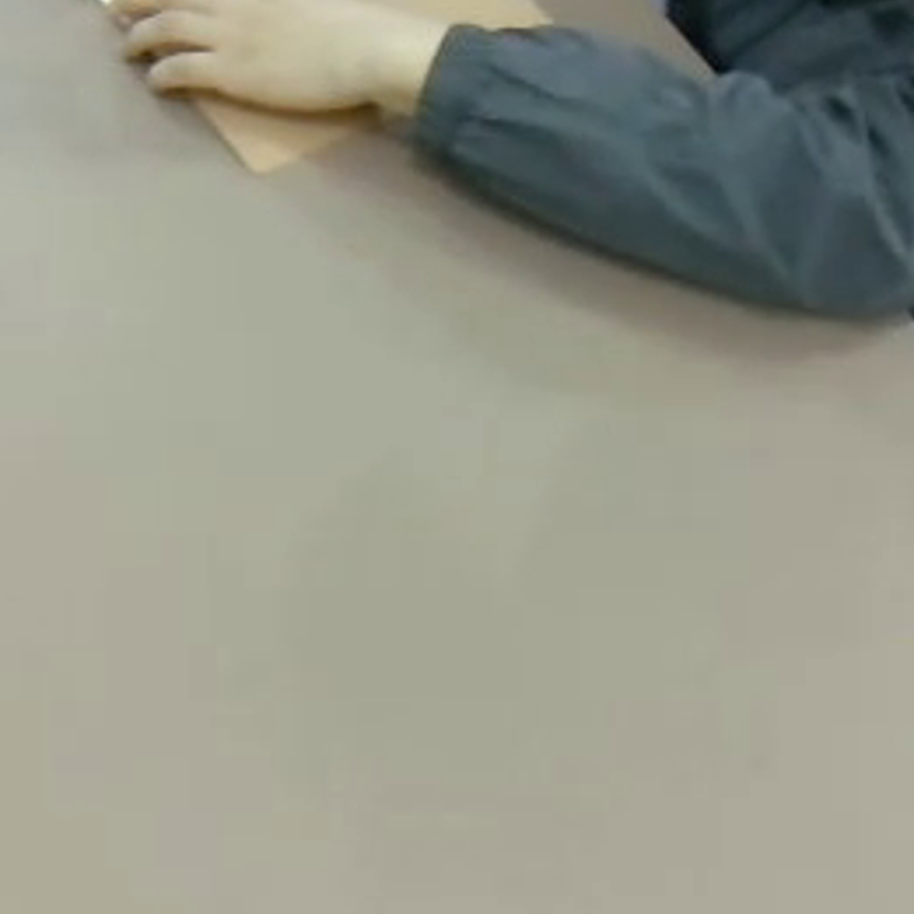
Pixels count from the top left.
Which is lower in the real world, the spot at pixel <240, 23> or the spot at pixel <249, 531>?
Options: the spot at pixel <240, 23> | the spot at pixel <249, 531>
the spot at pixel <249, 531>
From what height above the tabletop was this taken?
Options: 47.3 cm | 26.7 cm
47.3 cm
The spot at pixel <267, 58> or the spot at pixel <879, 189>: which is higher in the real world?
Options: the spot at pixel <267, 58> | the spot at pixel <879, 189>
the spot at pixel <879, 189>
